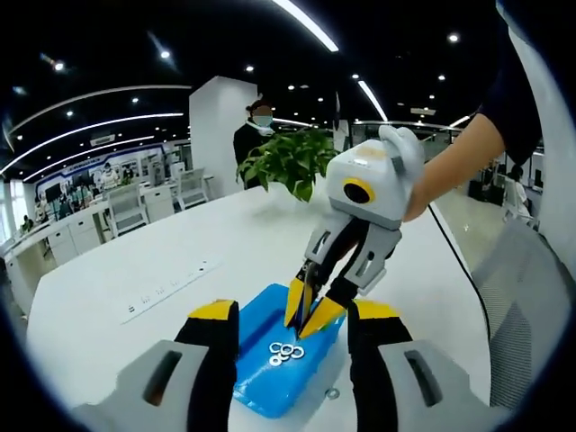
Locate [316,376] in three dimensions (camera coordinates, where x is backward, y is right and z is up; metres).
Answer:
(-0.168, 0.029, -0.193)

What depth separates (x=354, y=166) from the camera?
13.3cm

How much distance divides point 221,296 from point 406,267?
38.8 centimetres

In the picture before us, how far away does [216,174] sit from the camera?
3.025m

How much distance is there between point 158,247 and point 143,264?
0.105 m

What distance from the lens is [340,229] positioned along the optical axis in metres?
0.184

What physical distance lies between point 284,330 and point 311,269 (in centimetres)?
14.1

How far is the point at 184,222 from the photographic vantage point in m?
0.734

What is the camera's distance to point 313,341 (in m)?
0.221

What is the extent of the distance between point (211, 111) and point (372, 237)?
3481mm

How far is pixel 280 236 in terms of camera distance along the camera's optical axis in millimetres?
561

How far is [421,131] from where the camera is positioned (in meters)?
4.380

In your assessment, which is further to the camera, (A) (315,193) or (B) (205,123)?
(B) (205,123)

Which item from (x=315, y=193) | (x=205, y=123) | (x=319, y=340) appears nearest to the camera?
(x=319, y=340)

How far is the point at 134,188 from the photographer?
1.661 m

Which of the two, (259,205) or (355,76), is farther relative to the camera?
(355,76)

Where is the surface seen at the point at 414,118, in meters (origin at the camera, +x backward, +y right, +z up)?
(-4.323, 3.724, 2.990)

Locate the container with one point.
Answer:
[261, 382]
